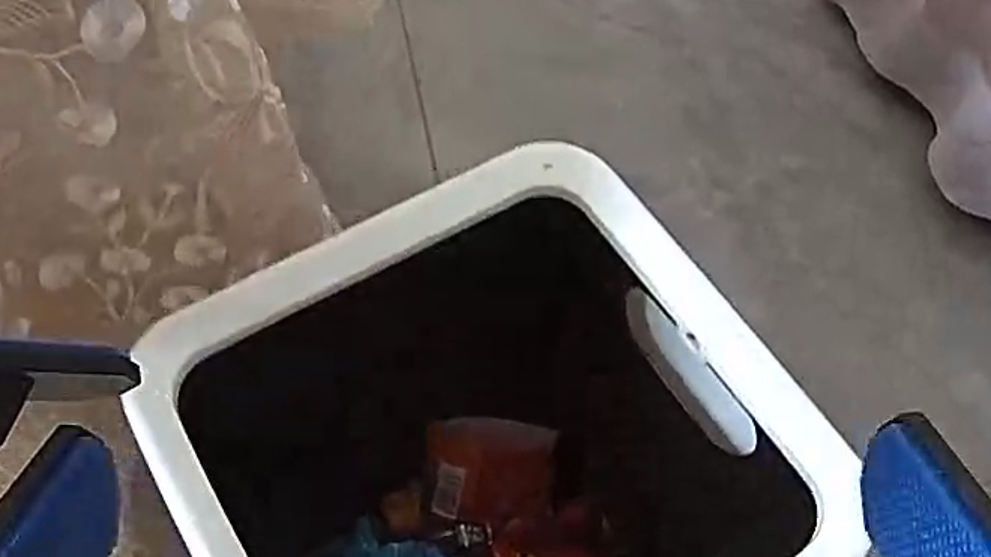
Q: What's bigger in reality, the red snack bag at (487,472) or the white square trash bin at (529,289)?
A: white square trash bin
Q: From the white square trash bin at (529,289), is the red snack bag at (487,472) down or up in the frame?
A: down
